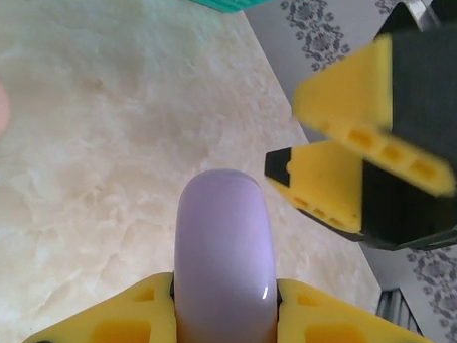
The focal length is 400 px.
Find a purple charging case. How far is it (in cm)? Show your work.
Pixel: (223, 244)
Opposite edges: (173, 281), (276, 281)
Size in the image = 276 - 173 = 103 px
Real size ≈ 1.9 cm
Depth = focal length * real size / size in the image = 400 * 1.9 / 103 = 7.4 cm
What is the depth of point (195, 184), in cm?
8.4
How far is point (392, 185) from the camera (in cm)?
22.1
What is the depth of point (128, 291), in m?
0.081
